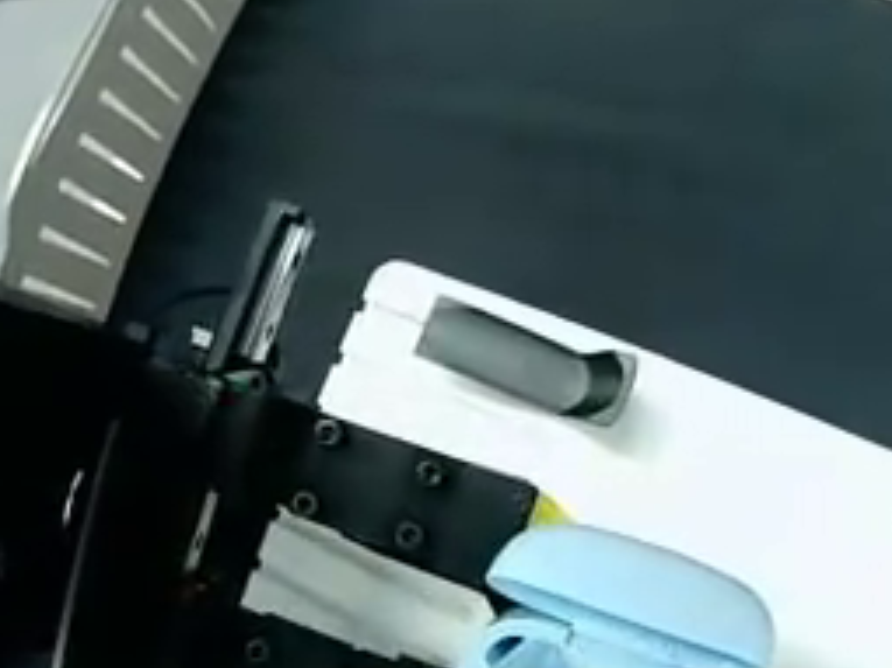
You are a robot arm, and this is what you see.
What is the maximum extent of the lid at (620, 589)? 4.5 centimeters
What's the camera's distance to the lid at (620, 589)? 10.9 centimeters
